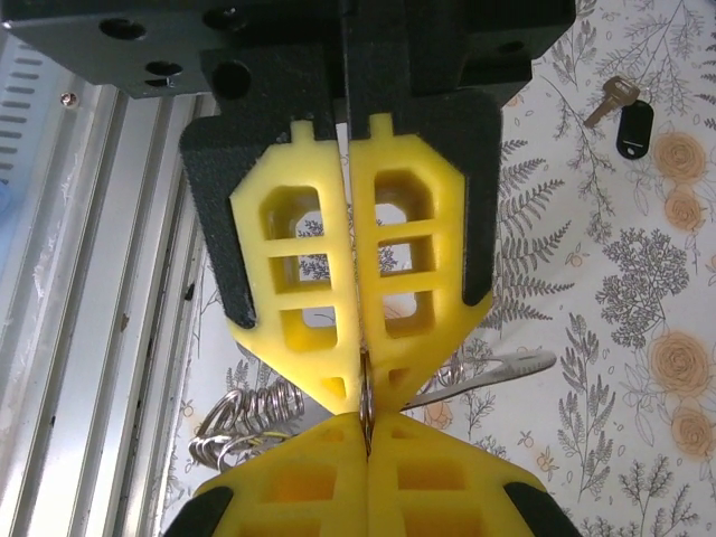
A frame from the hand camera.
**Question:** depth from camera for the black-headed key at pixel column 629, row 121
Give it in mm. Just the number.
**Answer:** 312

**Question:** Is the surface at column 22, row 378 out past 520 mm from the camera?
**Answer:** no

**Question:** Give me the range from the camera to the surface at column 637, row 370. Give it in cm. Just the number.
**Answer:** 27.4

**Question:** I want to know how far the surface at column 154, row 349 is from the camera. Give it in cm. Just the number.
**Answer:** 26.1

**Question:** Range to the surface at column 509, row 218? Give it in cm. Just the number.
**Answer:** 29.2

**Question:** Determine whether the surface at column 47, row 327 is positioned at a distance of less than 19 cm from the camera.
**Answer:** no

